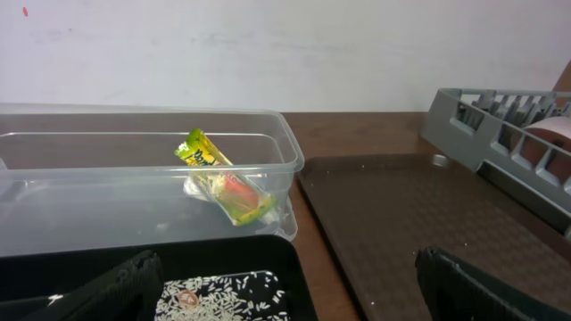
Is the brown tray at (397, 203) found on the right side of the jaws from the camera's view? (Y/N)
Y
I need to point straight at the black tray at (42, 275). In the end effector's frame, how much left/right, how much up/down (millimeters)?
left 195 millimeters, then down 111 millimeters
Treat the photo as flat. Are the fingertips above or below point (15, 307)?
above
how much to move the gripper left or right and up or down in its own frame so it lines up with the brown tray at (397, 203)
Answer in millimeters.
right 151 millimeters, then down 156 millimeters
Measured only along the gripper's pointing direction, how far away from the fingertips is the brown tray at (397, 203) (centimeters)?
roughly 26.2 centimeters
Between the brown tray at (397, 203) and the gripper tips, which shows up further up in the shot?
the brown tray at (397, 203)
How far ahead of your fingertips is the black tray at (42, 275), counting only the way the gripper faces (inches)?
roughly 3.7 inches
